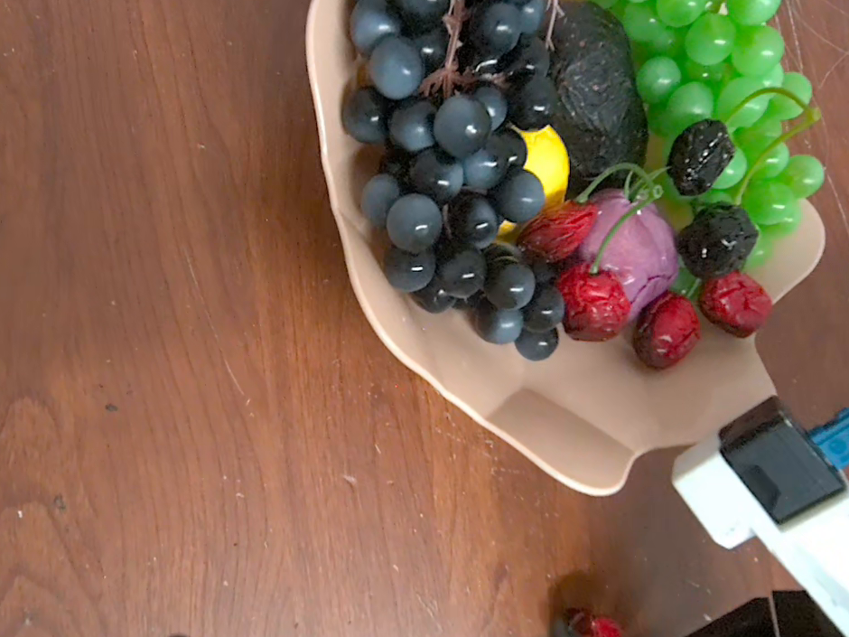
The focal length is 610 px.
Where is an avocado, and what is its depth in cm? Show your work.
Location: (601, 115)
Edge pixels: (572, 1), (608, 166)
Span in pixels = √((608 − 572)² + (166 − 1)²) = 169 px
Physical span ≈ 7.0 cm
Distance from the camera = focal length × physical span ÷ span in pixels = 610 × 7.0 ÷ 169 = 25.3 cm
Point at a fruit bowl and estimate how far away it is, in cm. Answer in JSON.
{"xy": [583, 408], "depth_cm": 25.1}
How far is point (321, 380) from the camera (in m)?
0.254
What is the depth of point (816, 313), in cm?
38.5
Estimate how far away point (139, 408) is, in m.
0.227
